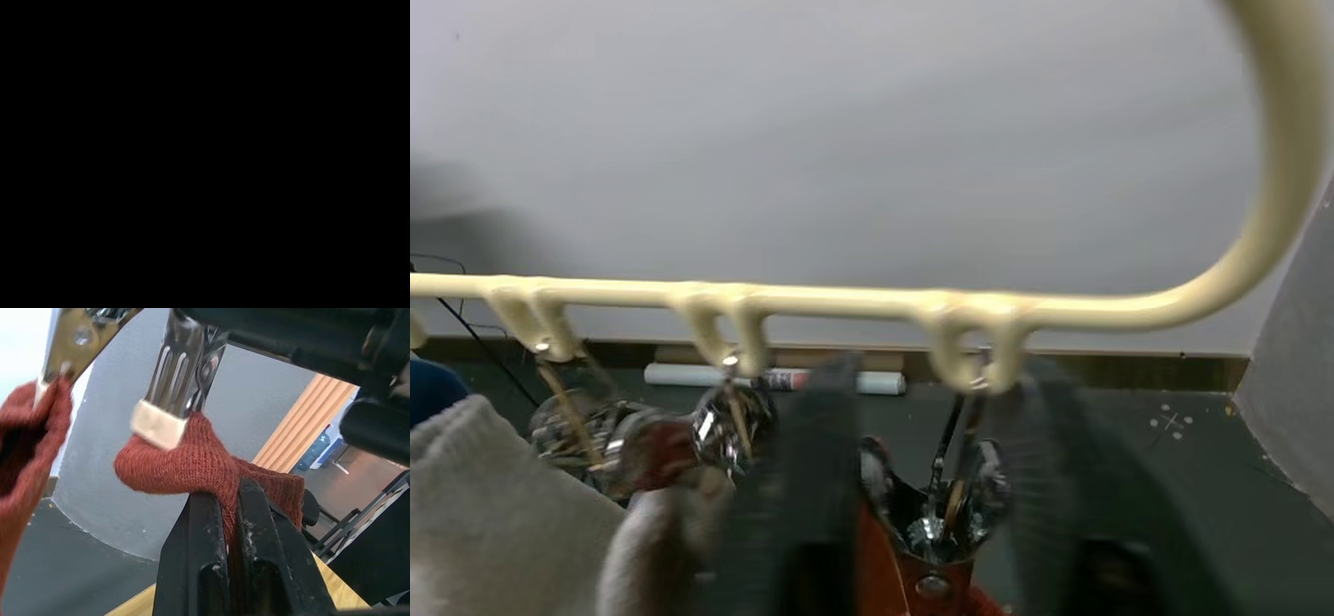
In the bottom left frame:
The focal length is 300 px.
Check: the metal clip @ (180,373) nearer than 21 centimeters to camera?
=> yes
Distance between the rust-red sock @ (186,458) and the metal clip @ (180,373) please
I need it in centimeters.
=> 2.9 centimeters
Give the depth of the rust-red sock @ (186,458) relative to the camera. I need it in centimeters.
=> 9.0 centimeters
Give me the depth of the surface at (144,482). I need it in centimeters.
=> 9.4 centimeters
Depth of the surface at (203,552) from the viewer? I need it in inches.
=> 2.5 inches
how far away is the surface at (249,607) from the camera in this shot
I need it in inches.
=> 2.4 inches
